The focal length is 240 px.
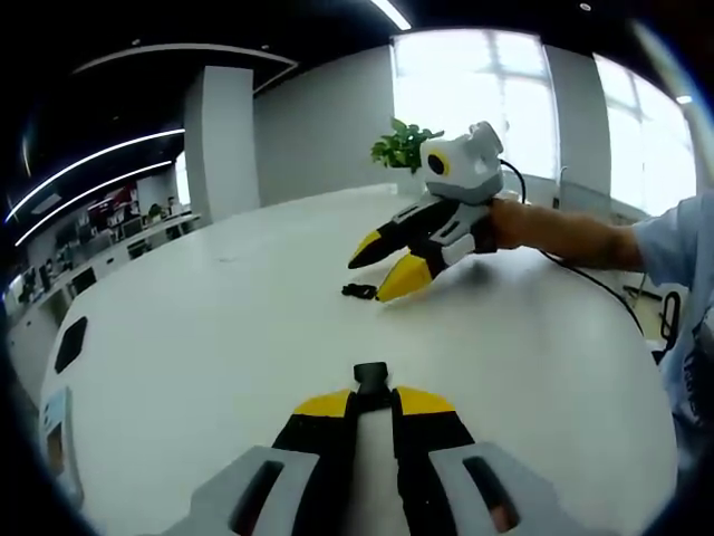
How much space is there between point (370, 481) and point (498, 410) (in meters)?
0.080

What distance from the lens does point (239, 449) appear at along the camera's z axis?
9.0 cm

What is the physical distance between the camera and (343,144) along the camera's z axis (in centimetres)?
243.2

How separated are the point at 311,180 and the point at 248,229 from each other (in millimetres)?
2564

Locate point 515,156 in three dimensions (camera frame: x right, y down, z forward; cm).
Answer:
(141.1, -119.7, 170.2)

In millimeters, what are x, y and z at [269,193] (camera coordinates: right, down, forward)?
(-1536, -1367, 3253)

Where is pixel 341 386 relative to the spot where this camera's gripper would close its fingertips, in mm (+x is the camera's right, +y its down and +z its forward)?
(-14, 14, 11)

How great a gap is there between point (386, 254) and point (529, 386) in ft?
0.620

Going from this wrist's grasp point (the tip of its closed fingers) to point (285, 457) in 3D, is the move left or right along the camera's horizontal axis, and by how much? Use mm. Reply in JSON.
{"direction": "left", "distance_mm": 24}

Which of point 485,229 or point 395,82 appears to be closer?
point 485,229

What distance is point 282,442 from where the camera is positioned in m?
0.067

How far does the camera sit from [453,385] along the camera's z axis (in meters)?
0.128

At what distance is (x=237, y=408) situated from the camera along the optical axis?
11.6 cm

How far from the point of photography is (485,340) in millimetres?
161

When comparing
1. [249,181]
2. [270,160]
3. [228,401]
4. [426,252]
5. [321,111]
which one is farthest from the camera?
[270,160]

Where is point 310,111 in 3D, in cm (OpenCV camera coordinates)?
(-74.8, -220.8, 240.4)

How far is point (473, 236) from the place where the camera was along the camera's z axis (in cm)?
19.7

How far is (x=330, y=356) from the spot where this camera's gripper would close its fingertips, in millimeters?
43

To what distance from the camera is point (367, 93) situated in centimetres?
203.1

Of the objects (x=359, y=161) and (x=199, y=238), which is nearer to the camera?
(x=199, y=238)

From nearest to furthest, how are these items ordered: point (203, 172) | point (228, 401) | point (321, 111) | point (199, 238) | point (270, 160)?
point (228, 401) < point (199, 238) < point (203, 172) < point (321, 111) < point (270, 160)

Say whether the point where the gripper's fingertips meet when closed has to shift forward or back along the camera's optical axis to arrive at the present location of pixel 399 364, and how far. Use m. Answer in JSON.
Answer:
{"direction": "forward", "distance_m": 0.026}

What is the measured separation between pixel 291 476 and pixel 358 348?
0.118 m

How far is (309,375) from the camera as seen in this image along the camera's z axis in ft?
0.473

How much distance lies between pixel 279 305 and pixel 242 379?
0.097 m

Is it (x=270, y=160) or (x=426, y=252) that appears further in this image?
(x=270, y=160)

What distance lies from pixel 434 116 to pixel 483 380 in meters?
2.561
